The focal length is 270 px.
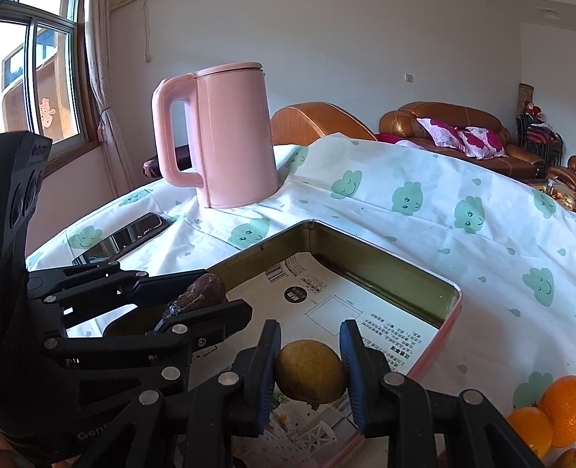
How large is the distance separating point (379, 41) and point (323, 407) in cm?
296.9

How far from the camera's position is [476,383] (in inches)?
4.86

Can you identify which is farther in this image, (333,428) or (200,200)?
(200,200)

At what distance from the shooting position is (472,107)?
101.25 inches

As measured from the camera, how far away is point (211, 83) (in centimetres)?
31.2

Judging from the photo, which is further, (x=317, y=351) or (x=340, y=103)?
(x=340, y=103)

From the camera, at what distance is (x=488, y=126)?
2384mm

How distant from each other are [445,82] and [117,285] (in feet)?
11.441

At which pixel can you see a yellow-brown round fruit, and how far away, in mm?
(310,370), 85 mm

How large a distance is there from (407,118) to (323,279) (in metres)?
2.540

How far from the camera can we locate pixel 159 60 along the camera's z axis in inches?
67.83

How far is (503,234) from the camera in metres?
0.258

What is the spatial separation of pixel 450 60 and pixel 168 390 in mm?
3635

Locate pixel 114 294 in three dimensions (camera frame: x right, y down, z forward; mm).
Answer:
(-102, 33, 129)

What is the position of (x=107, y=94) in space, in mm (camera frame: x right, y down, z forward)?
(-1369, -1080, 1460)

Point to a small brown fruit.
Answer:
(570, 466)

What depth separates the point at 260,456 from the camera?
4.22 inches

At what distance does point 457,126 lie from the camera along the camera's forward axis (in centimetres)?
227.1
